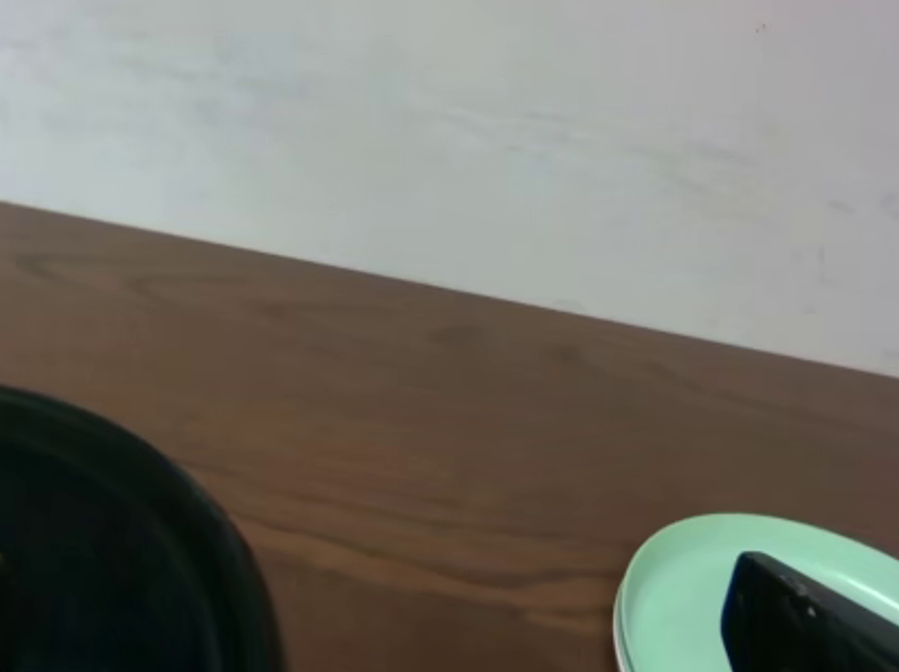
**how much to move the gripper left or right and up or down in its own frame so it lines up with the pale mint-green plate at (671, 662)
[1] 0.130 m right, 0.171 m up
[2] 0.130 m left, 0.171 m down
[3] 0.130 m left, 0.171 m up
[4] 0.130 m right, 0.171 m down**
4

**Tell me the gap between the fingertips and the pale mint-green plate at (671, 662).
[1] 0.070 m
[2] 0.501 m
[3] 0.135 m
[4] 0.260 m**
4

